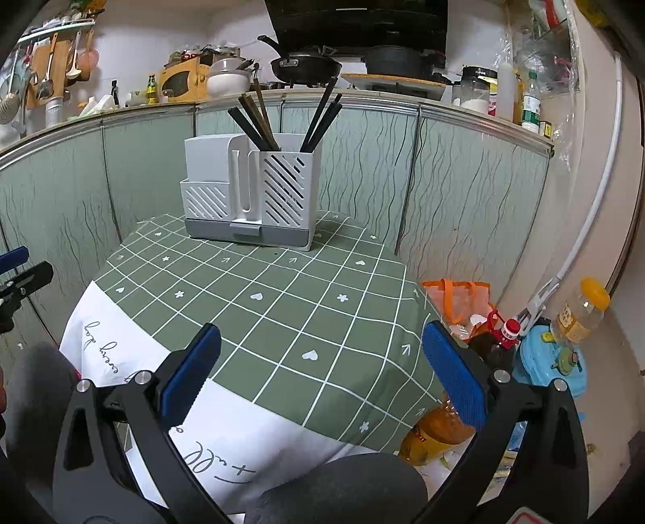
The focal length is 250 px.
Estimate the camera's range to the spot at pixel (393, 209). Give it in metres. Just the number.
0.752

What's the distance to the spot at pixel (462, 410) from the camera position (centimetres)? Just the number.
6.6

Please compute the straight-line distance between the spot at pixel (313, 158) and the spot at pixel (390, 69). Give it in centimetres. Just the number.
73.7

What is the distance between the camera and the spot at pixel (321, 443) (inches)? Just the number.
7.1

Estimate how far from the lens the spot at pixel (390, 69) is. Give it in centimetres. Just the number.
70.9

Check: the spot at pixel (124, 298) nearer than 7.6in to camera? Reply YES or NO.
NO

